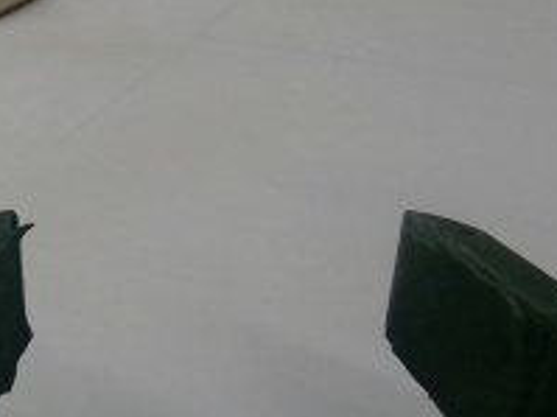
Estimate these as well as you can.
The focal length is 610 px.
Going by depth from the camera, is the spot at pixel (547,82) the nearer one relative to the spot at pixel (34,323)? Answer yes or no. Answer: No
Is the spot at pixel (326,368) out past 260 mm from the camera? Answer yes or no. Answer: No
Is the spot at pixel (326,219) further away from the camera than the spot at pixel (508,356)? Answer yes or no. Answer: Yes
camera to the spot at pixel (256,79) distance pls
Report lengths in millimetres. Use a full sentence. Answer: The depth of the spot at pixel (256,79) is 302 mm.
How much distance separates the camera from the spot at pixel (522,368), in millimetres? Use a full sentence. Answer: The depth of the spot at pixel (522,368) is 77 mm.
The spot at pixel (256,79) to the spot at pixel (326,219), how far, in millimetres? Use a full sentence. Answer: The estimated distance from the spot at pixel (326,219) to the spot at pixel (256,79) is 112 mm.
